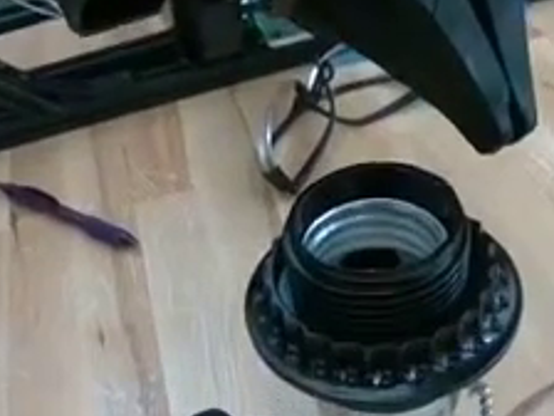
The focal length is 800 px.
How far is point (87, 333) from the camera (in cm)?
46.3
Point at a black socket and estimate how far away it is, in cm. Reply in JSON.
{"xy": [387, 283], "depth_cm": 15.5}
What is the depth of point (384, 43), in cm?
21.5
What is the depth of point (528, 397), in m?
0.370
